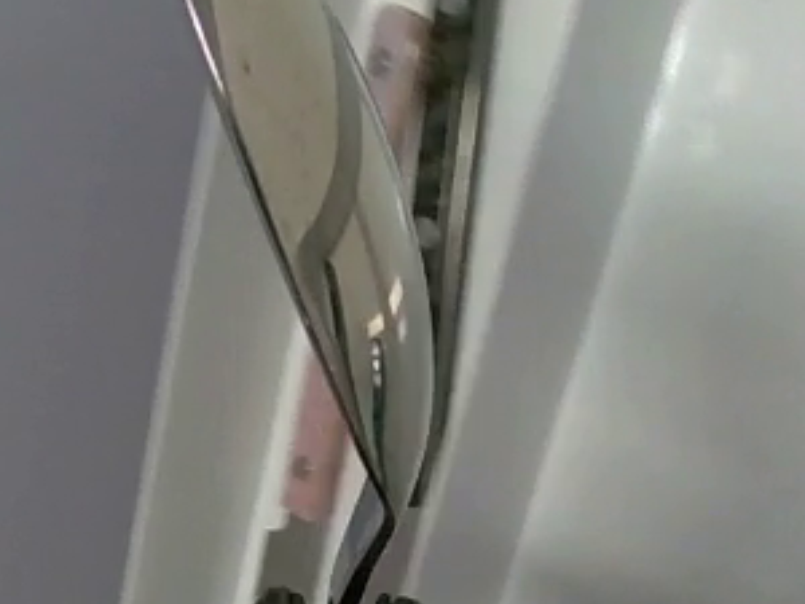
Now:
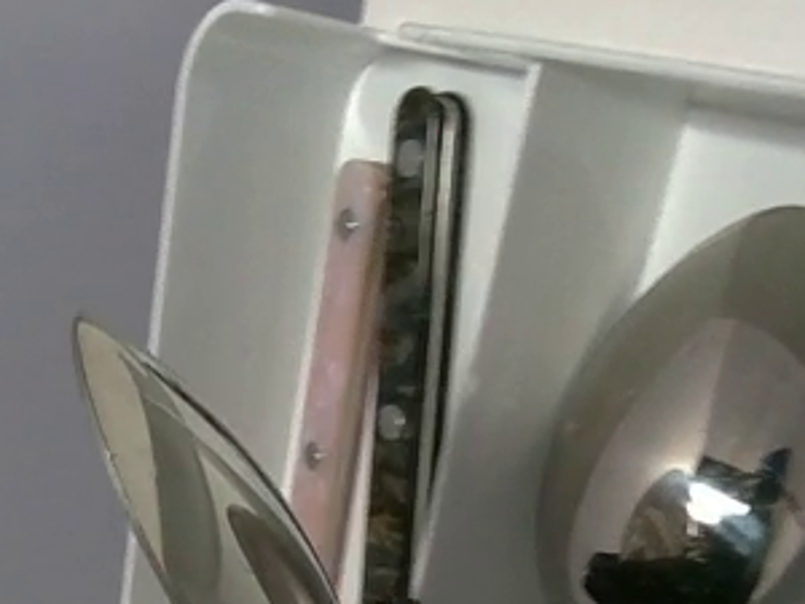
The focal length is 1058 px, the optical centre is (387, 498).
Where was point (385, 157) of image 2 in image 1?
[422, 2]
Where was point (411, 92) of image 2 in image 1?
out of view
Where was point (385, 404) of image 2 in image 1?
[415, 220]
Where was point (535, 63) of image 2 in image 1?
out of view
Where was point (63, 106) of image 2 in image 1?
out of view
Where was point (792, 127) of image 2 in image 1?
out of view
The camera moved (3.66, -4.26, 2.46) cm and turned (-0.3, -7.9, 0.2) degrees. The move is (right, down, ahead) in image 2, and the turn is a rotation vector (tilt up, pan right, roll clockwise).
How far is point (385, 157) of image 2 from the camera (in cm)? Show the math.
Same point in image 1: (422, 2)
Lens distortion: small
Corrected for the turn = (422, 2) rotated by (0.3, 7.9, -0.2) degrees = (568, -12)
Disparity in x = 568 - 385 = 183 px
Pixels from centre = 568 - 387 = 181 px
Depth = (focal length * move right - pixels from centre * move ahead) / disparity = (1058 * 3.66 - 181 * 2.46) / 183 = (3872.28 - 445.26) / 183 = 3427.02 / 183 = 18.7 cm
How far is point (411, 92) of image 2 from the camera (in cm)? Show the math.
Same point in image 1: out of view, so can't triangulate
Depth: about 18.0 cm
